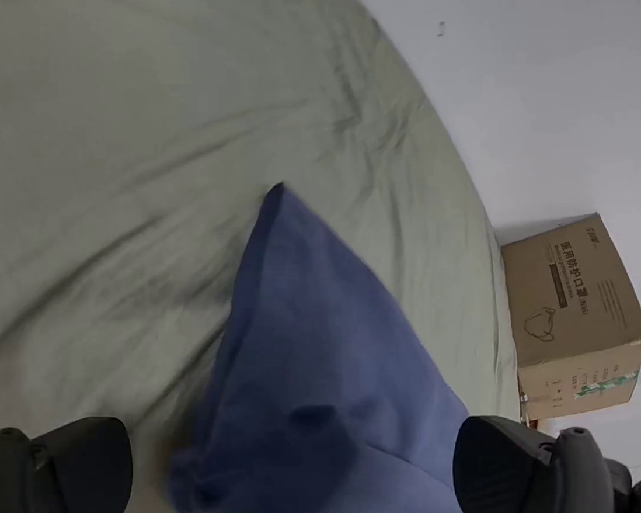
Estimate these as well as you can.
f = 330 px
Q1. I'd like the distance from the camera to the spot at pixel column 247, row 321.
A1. 5.8 inches

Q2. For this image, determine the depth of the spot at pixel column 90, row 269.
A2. 4.0 inches

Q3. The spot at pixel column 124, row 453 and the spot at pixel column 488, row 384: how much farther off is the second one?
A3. 17.7 inches

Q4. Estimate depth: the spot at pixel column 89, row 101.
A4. 4.6 inches

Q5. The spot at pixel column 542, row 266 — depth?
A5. 45.0 inches

